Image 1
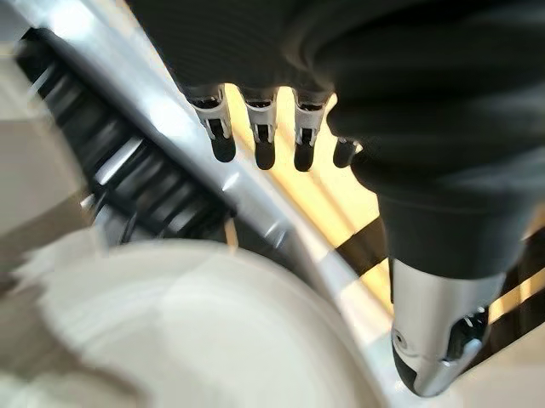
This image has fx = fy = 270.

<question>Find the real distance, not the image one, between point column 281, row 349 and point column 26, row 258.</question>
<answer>144 mm.</answer>
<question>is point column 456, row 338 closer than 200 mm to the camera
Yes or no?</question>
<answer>Yes.</answer>
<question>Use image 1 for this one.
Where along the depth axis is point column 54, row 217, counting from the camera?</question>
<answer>148 mm.</answer>
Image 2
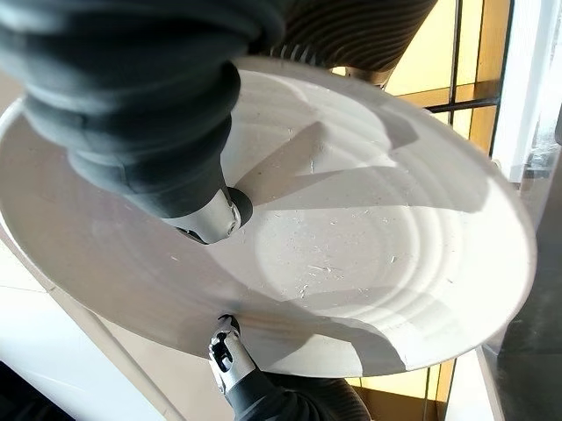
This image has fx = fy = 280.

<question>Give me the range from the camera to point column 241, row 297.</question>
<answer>178 mm.</answer>
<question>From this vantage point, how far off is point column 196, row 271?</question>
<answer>165 mm.</answer>
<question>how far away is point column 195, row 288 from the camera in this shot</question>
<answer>172 mm.</answer>
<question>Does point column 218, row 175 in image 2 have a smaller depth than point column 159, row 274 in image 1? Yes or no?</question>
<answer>Yes.</answer>
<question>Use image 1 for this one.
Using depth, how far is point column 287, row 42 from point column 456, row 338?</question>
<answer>84 mm.</answer>
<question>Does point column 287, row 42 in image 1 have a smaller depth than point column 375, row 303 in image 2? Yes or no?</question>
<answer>Yes.</answer>
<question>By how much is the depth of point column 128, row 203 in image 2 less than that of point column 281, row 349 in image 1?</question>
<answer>43 mm.</answer>
